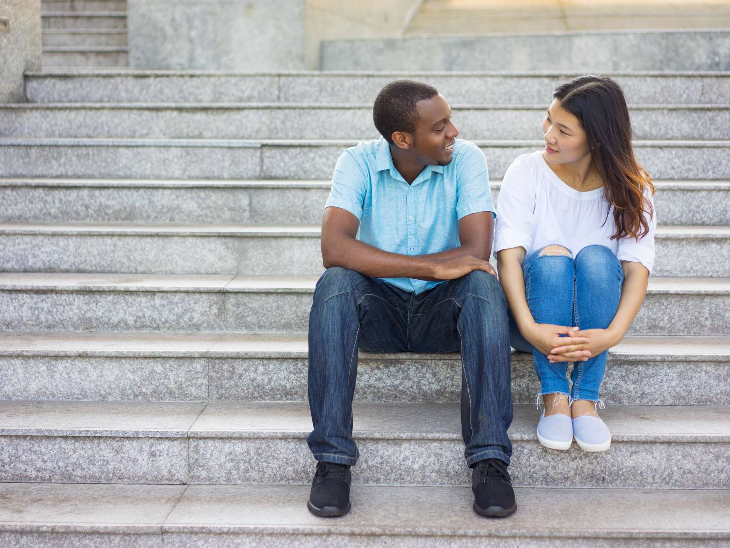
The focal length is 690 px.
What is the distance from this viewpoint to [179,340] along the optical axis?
2418 millimetres

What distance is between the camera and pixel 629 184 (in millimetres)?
2078

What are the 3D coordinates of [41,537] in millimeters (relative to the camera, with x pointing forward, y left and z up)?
(1829, 858, -697)

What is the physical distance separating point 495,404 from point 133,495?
3.49ft

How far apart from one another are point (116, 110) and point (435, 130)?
2209mm

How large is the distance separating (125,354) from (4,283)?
25.6 inches

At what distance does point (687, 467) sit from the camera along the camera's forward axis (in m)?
2.02

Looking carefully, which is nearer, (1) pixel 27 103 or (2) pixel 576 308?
(2) pixel 576 308

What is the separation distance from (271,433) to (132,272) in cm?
115

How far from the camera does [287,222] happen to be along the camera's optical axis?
3113mm

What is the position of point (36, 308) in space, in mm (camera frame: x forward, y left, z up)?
(2548, 1213, -126)

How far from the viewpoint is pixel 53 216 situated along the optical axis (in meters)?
3.08

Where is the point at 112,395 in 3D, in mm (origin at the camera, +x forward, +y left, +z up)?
(2303, 844, -407)

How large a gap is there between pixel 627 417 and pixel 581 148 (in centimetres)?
85

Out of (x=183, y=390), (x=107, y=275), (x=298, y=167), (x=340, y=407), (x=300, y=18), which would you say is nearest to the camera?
(x=340, y=407)

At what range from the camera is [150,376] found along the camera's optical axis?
7.51ft

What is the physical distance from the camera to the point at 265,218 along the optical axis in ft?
10.2

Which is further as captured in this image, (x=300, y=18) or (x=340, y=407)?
(x=300, y=18)

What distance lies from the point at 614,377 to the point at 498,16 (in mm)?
5208

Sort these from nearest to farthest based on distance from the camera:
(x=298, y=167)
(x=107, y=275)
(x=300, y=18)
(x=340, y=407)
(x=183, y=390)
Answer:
(x=340, y=407) → (x=183, y=390) → (x=107, y=275) → (x=298, y=167) → (x=300, y=18)

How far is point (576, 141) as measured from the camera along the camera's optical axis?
82.6 inches

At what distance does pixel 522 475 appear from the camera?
2029 mm

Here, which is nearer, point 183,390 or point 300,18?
point 183,390
